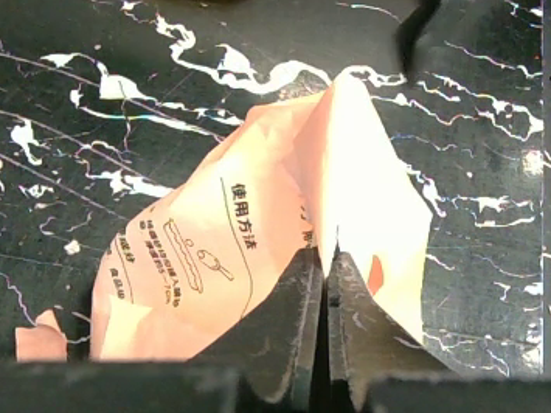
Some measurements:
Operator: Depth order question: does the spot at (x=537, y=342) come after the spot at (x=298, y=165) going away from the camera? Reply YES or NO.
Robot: YES.
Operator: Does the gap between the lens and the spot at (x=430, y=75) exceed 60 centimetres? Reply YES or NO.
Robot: NO.
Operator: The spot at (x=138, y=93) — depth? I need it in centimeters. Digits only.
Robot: 30.4
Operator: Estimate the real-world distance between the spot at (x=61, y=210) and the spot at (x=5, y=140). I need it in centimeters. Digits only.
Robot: 4.0
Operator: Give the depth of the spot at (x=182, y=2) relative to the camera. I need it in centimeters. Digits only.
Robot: 32.2
